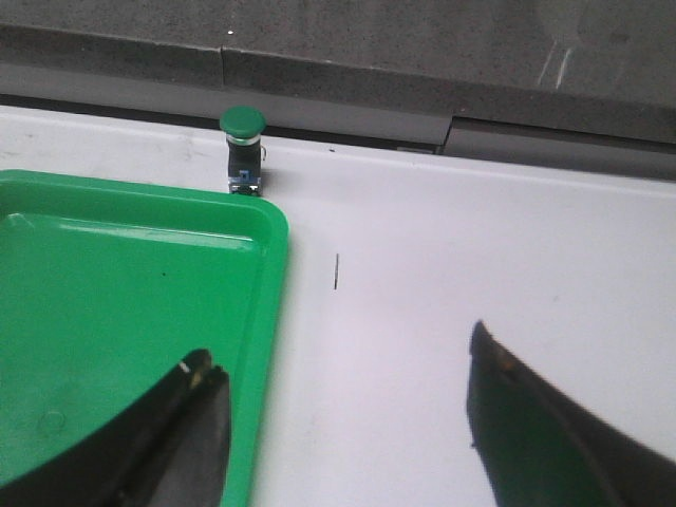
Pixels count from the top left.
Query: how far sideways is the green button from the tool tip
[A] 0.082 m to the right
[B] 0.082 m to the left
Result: B
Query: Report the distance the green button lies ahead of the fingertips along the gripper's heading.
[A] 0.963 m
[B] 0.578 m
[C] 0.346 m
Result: C
